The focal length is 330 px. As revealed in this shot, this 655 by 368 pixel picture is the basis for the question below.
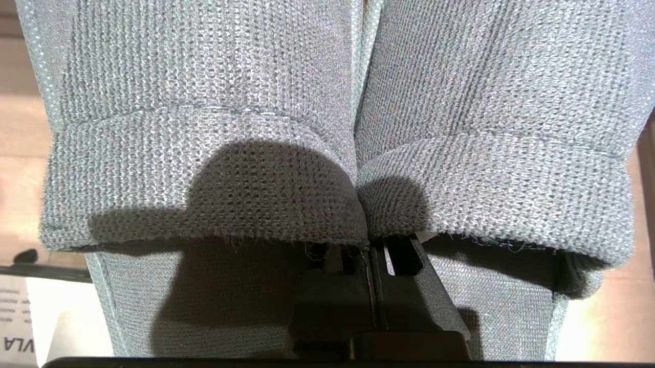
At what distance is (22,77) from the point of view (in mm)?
657

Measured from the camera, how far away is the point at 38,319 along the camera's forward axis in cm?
35.2

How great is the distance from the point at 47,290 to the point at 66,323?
0.137 feet

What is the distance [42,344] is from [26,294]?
0.184 feet

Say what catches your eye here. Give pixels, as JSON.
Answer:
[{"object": "slippers", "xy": [204, 127]}]

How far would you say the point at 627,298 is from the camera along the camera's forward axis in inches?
25.48

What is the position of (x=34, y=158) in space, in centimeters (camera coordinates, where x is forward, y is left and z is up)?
(62.7, 56.9, 4.9)

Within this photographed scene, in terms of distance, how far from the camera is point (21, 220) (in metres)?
0.60

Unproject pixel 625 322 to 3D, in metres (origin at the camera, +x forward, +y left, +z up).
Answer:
(0.638, -0.578, -0.273)

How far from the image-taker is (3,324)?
348 mm

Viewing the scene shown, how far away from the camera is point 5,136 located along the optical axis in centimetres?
63.2

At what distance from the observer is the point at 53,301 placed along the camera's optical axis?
35.5 centimetres

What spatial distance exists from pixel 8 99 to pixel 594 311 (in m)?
1.23

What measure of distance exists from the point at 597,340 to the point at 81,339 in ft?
2.77

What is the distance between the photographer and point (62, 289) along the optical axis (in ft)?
1.17
